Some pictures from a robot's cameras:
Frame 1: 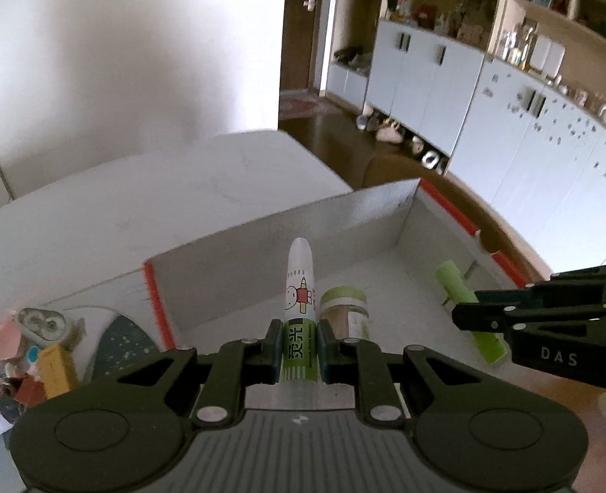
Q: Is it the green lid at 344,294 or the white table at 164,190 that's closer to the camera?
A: The green lid
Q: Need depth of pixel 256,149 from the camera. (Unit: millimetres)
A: Approximately 489 mm
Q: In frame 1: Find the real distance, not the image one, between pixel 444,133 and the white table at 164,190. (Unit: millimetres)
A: Approximately 1886 mm
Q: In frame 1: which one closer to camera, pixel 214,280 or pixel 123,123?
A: Pixel 214,280
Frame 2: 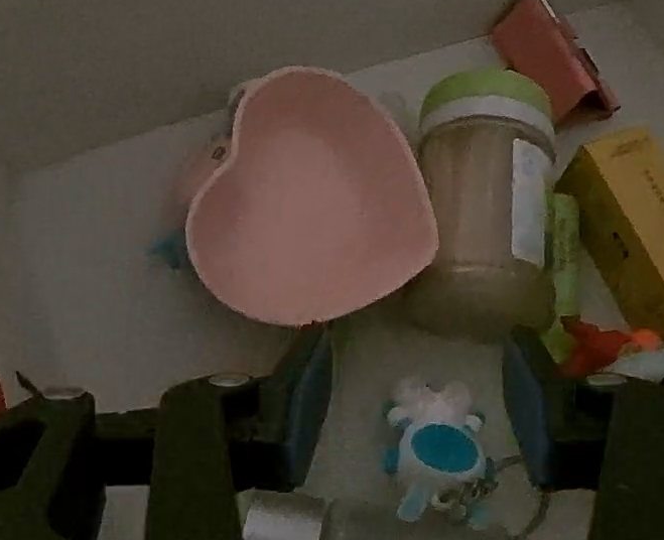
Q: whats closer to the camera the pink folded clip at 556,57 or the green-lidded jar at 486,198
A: The green-lidded jar
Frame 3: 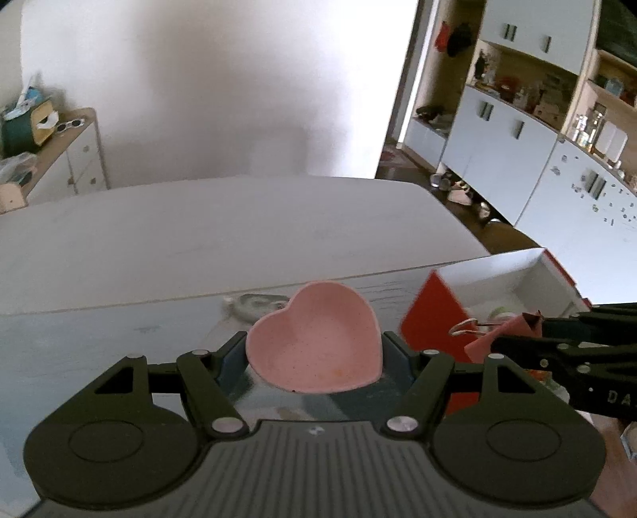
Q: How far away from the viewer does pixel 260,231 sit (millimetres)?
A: Approximately 433 mm
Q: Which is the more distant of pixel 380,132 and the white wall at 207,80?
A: Pixel 380,132
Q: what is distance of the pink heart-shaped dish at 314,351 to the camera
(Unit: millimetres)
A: Approximately 130 mm
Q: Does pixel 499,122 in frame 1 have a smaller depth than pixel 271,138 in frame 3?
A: No
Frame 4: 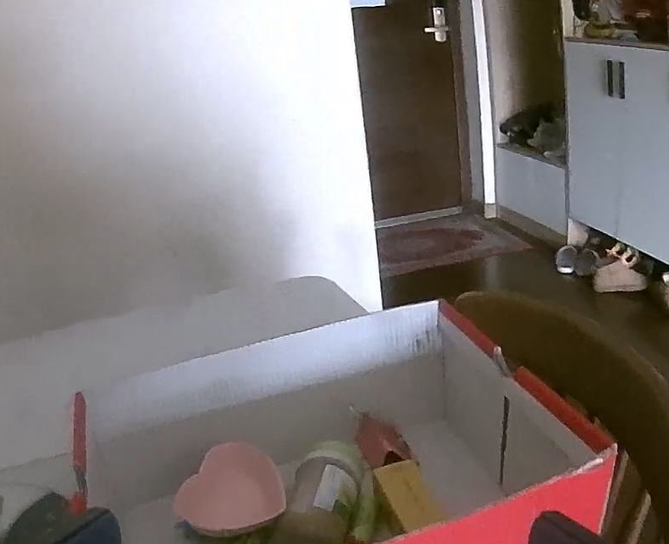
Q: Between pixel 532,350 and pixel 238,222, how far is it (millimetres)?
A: Approximately 842 mm
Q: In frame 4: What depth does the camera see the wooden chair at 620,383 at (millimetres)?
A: Approximately 535 mm
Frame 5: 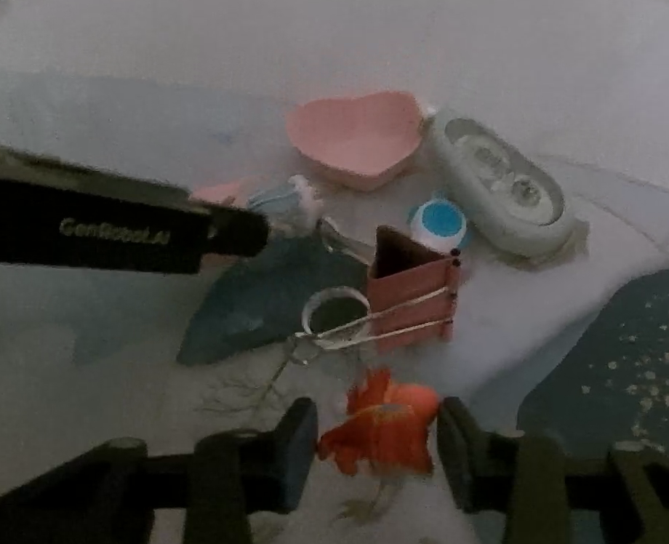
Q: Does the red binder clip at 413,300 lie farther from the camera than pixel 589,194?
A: No
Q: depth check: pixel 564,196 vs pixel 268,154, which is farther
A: Pixel 268,154
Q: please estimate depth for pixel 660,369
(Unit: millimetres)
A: Approximately 176 mm
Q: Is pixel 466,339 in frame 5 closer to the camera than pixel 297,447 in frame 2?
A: No
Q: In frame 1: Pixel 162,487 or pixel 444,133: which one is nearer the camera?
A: Pixel 162,487
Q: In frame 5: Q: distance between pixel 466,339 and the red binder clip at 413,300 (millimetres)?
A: Approximately 36 mm
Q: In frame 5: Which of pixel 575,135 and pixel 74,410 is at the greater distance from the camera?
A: Pixel 575,135
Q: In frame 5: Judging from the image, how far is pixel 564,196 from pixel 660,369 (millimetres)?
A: Approximately 81 mm
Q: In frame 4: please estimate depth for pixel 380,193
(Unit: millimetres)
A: Approximately 2927 mm
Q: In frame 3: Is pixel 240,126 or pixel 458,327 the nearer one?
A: Pixel 458,327
